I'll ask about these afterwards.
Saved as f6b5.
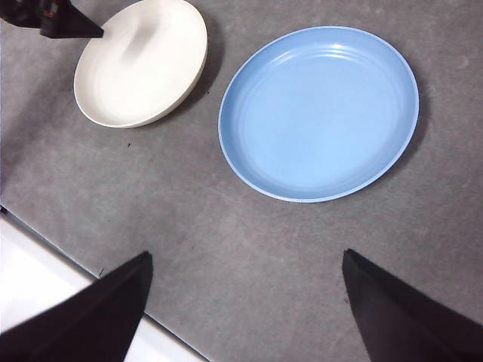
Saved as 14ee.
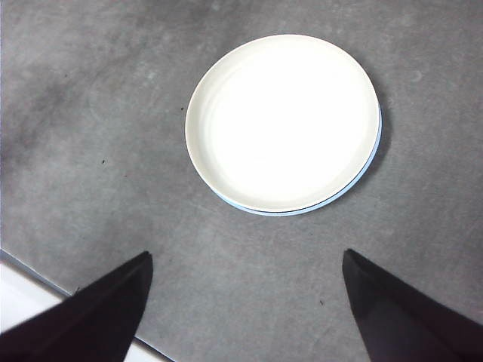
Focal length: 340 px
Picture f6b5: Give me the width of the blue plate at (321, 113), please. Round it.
around 20 centimetres
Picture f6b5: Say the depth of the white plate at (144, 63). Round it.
around 47 centimetres
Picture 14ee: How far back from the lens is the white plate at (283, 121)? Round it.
around 39 centimetres
